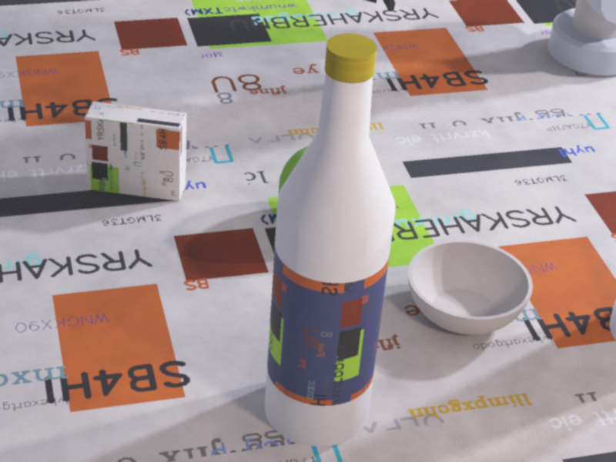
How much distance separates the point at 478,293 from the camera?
3.505ft

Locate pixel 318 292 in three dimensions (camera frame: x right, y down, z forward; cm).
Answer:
(0.7, 3.9, 84.4)

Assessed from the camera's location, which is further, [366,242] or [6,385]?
[6,385]

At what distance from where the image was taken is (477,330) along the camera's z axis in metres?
1.005

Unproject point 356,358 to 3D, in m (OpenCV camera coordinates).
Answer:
(0.033, 0.086, 0.886)

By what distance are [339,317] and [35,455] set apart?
0.235 m

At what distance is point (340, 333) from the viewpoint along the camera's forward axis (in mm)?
865

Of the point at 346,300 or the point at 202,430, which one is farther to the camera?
the point at 202,430

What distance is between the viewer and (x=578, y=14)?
4.478ft

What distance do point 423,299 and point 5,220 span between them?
1.199ft

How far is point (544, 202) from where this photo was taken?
1.183m

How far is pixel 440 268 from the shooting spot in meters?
1.070

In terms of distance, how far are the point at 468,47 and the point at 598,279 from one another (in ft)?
1.285

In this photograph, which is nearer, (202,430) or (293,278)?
(293,278)

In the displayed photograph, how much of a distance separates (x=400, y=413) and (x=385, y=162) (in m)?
0.325

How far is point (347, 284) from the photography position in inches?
33.06

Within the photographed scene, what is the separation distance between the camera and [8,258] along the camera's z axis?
1.072 metres
